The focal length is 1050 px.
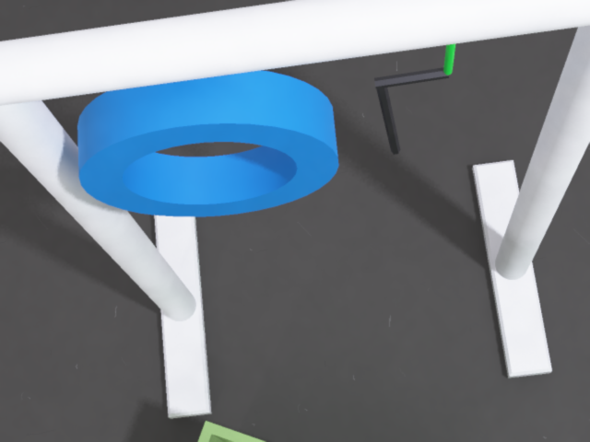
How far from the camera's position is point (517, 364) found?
2.415ft

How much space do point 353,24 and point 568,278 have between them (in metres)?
0.438

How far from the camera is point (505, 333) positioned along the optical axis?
2.439ft

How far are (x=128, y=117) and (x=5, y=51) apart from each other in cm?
5.3

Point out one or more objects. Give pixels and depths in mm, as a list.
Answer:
- hex key [385,98]: 454 mm

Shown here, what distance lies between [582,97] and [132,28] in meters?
0.197

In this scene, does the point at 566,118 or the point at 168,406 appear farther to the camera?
the point at 168,406

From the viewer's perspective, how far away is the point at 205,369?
756mm

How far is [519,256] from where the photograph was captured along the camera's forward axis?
69.5 centimetres

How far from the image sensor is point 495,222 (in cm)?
76.8

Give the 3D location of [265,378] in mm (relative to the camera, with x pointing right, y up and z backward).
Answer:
(-21, -115, -761)

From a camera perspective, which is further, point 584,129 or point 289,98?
point 584,129

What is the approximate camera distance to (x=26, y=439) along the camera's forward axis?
76.3 centimetres

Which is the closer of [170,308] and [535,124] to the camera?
[170,308]

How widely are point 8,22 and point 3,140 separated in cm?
47.2

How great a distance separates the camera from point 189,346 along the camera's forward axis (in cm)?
76.1

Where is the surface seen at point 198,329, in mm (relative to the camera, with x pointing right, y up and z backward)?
(-70, -79, -764)

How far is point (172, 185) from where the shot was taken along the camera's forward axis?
1.607 ft
